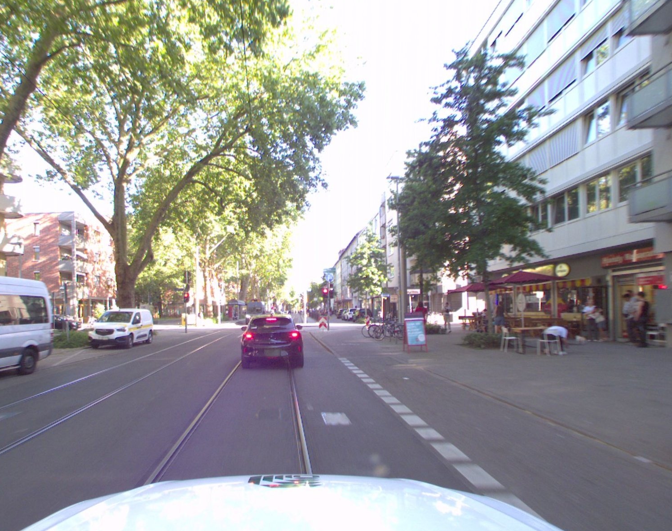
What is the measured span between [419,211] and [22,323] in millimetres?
13306

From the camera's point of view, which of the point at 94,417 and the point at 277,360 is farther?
the point at 277,360

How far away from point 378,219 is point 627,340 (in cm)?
4681

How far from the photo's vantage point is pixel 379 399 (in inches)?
294

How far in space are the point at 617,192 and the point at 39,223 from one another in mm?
55207

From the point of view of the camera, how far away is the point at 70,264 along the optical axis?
48.5 metres

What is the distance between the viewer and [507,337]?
1468cm

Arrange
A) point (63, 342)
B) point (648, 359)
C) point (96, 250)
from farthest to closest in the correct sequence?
point (96, 250) > point (63, 342) > point (648, 359)

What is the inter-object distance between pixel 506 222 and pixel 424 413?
11256mm

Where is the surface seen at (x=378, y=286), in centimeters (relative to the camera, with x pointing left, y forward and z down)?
(-400, 4659, 232)

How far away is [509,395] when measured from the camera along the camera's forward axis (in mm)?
7831

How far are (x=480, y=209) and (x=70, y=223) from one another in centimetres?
4883

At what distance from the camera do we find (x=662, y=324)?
16.2 m

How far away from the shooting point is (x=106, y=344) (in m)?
17.6

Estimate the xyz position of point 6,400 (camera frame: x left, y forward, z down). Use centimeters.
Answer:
(610, 707, 242)

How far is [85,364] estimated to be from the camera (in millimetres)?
12448

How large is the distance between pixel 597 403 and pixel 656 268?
11.7m

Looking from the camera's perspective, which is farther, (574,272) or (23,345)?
(574,272)

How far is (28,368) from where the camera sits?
1050 centimetres

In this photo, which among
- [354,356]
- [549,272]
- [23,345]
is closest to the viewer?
[23,345]

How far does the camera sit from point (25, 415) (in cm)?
581

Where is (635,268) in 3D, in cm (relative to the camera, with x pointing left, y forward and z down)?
(-1065, 1761, 22)

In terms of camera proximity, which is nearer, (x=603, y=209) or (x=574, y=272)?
(x=603, y=209)
